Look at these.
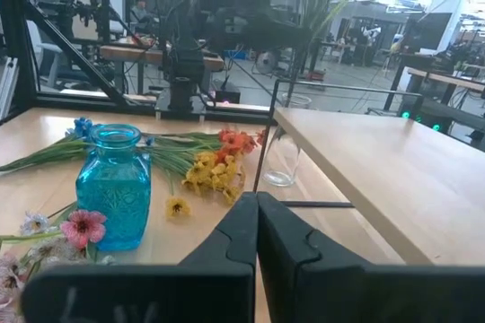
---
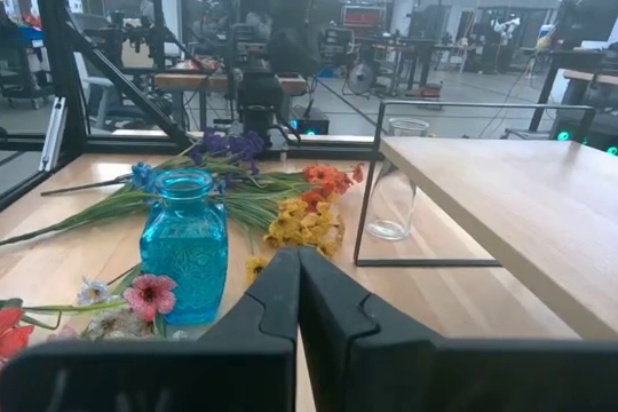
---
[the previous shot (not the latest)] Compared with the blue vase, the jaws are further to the right in the image.
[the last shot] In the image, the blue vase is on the left.
